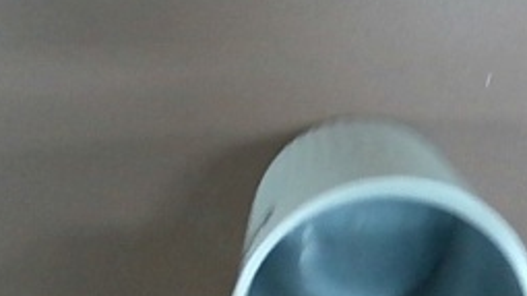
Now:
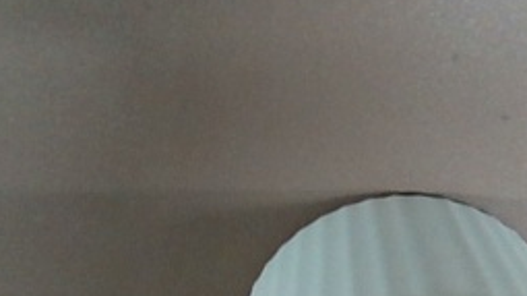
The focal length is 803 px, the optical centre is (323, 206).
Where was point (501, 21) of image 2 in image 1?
[392, 8]
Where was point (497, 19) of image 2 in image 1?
[389, 7]
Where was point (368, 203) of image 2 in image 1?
[325, 126]
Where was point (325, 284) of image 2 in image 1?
[300, 161]
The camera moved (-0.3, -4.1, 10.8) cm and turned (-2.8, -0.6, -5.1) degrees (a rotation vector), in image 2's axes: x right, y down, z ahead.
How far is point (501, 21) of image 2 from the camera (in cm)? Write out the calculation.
Match in image 1: (392, 8)
Lens distortion: small
Corrected for the turn = (392, 8) rotated by (2.8, 0.6, 5.1) degrees = (421, -27)
Disparity in x = 421 - 501 = -80 px
Pixels from centre = 421 - 323 = 98 px
Depth = (focal length * move right - pixels from centre * move ahead) / disparity = (803 * (-0.3) - 98 * 10.8) / (-80) = (-240.9 - 1058.4) / (-80) = -1299.3 / (-80) = 16.2 cm
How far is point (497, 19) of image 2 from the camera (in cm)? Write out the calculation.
Match in image 1: (389, 7)
Lens distortion: small
Corrected for the turn = (389, 7) rotated by (2.8, 0.6, 5.1) degrees = (418, -28)
Disparity in x = 418 - 497 = -79 px
Pixels from centre = 418 - 323 = 95 px
Depth = (focal length * move right - pixels from centre * move ahead) / disparity = (803 * (-0.3) - 95 * 10.8) / (-79) = (-240.9 - 1026) / (-79) = -1266.9 / (-79) = 16.0 cm
